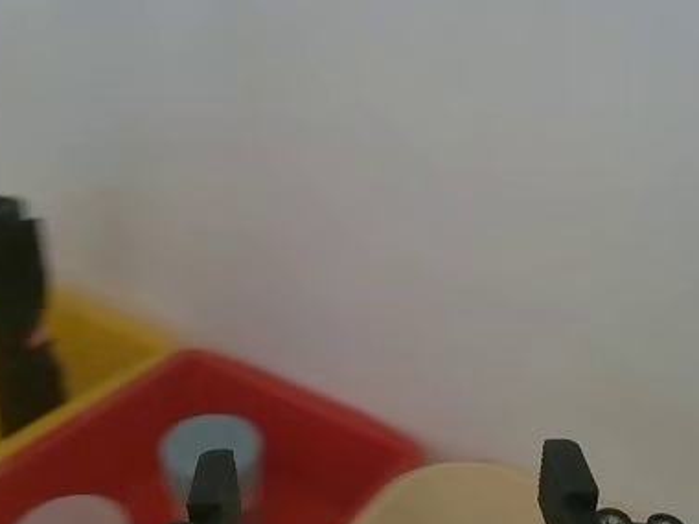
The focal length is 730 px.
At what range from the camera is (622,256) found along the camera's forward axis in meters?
0.303

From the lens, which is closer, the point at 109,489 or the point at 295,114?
the point at 295,114

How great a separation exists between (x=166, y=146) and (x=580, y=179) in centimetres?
23.2

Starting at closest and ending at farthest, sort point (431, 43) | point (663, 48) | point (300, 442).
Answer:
point (663, 48) < point (431, 43) < point (300, 442)

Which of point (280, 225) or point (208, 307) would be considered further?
point (208, 307)

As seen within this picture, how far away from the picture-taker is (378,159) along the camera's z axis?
1.140 feet

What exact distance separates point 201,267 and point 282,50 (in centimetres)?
14.9

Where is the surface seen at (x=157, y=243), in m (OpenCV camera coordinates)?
(-0.119, -0.011, 0.453)

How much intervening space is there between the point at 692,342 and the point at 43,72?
0.386 meters

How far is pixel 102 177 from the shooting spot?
45.4cm

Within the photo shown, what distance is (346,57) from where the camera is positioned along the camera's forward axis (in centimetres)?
33.6

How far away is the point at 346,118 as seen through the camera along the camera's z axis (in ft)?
1.142

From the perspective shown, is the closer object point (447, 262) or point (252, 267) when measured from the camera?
point (447, 262)

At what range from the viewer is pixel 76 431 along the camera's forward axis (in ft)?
1.305

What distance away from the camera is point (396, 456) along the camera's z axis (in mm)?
390

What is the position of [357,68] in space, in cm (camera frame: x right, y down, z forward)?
(0.4, -8.8, 33.5)

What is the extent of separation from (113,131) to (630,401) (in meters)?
0.321

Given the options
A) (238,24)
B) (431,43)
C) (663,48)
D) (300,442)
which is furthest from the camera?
(300,442)

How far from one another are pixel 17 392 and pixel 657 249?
1.197 feet

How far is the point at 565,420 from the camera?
13.63 inches

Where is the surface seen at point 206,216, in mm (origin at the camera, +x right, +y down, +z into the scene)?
(-82, -26, 422)

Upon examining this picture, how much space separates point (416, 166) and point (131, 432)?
236mm

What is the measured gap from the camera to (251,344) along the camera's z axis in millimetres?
444
